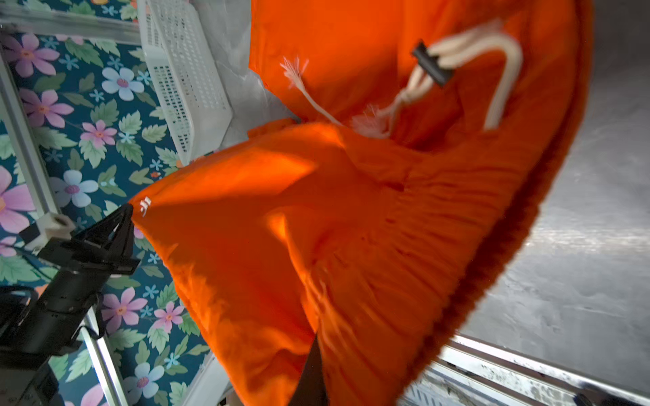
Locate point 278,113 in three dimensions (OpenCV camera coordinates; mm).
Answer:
(-106, -139, 404)

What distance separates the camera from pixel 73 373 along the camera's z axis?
0.54 metres

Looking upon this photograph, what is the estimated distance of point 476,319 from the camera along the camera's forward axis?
0.764 feet

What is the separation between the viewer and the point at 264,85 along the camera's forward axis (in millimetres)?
388

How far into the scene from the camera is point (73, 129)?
1.905 feet

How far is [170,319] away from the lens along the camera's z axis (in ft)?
2.19

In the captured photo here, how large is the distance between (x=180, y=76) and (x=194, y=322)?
65.4 cm

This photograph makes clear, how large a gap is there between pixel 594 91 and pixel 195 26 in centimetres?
71.5

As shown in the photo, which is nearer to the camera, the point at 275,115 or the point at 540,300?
the point at 540,300

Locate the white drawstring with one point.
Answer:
[506, 82]

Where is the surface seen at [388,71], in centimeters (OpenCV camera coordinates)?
(4.8, -11.3, 21.8)

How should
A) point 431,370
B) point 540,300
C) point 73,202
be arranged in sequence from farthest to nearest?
point 73,202 > point 431,370 > point 540,300

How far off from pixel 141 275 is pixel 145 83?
0.53 meters

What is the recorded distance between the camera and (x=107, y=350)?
0.56 m

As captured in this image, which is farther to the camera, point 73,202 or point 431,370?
point 73,202

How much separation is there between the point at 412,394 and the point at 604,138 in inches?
14.06

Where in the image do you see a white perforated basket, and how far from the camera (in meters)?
[183, 77], 0.475 meters

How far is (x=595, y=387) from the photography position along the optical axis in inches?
6.89

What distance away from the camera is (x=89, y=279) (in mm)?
333
